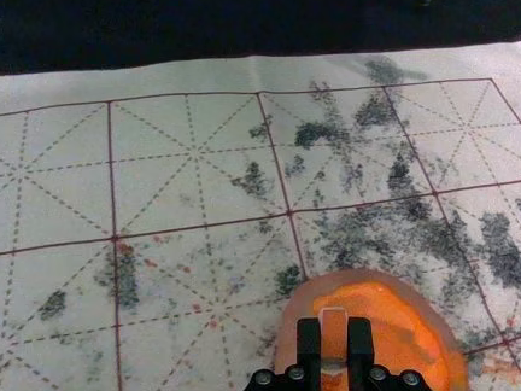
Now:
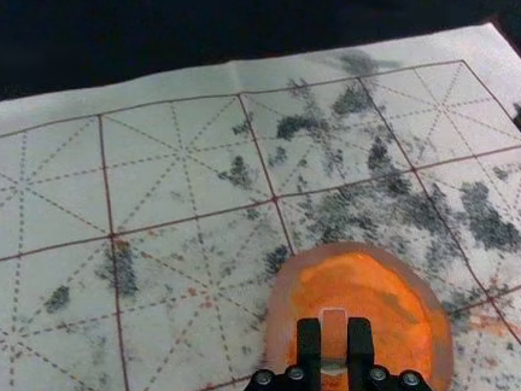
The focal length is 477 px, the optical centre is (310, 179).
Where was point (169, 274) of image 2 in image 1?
[173, 287]
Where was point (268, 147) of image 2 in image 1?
[285, 155]
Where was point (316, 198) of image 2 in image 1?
[333, 216]
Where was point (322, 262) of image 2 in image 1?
[336, 289]
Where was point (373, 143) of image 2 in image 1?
[394, 160]
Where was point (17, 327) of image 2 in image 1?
[7, 333]
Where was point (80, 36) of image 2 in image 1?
[92, 12]
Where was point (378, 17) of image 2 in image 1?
[406, 22]
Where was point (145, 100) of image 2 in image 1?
[158, 90]
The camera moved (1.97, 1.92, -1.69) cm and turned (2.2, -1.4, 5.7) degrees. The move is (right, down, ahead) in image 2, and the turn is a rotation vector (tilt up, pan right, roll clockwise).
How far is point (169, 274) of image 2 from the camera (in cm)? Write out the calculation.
In image 1: (173, 287)
Lens distortion: small
Without the rotation = (173, 287) rotated by (-2.2, 1.4, -5.7) degrees = (197, 318)
Parallax in y = 318 − 274 = 44 px
Pixels from centre = 318 − 179 = 139 px
Depth = (focal length × move down − pixels from centre × move ahead) ÷ parallax = (477 × 1.92 − 139 × (-1.69)) ÷ 44 = (915.84 − (-234.91)) ÷ 44 = 1150.75 ÷ 44 = 26.2 cm
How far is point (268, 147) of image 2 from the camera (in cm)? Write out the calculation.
In image 1: (285, 155)
Lens distortion: small
Without the rotation = (285, 155) rotated by (-2.2, 1.4, -5.7) degrees = (295, 175)
Parallax in y = 175 − 147 = 28 px
Pixels from centre = 175 − 179 = -4 px
Depth = (focal length × move down − pixels from centre × move ahead) ÷ parallax = (477 × 1.92 − (-4) × (-1.69)) ÷ 28 = (915.84 − 6.76) ÷ 28 = 909.08 ÷ 28 = 32.5 cm
